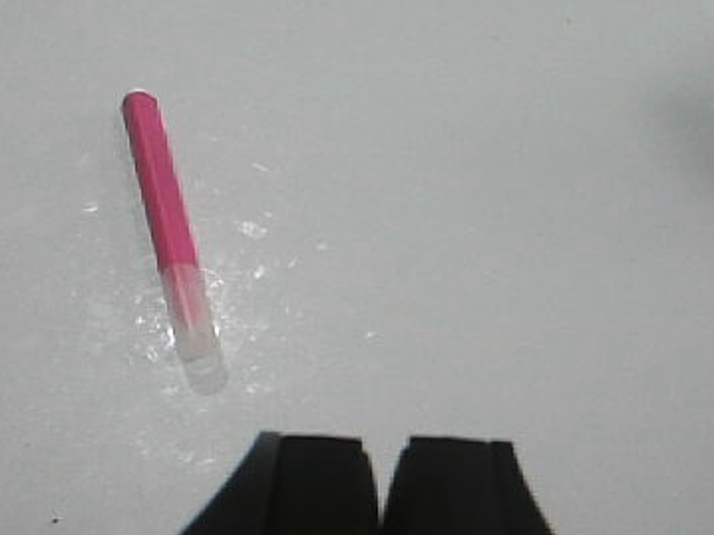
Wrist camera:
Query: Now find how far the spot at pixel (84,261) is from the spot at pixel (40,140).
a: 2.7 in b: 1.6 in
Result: a
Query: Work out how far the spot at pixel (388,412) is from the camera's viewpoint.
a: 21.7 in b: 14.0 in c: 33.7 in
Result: b
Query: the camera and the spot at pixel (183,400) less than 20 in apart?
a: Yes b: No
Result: a
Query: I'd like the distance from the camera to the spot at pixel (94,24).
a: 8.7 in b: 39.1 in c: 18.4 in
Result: c
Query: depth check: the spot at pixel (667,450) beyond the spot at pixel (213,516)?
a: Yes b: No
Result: a
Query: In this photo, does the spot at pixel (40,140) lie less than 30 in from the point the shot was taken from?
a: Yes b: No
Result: a
